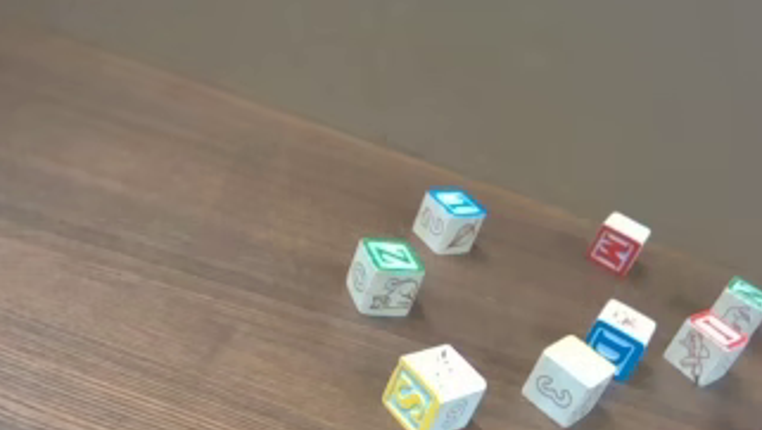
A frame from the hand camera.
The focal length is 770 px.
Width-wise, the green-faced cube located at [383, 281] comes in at 4.1 cm.
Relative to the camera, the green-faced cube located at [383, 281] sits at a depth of 40.5 cm.
